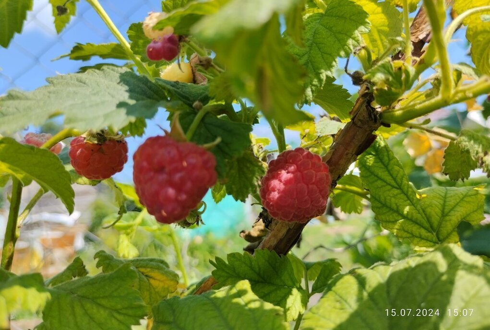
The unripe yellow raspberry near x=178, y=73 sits 24.4cm from the camera.
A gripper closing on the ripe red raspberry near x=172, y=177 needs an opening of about 2.1cm.
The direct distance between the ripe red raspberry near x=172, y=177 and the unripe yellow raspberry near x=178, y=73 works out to 7.2cm.
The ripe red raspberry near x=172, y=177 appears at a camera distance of 18.1cm.
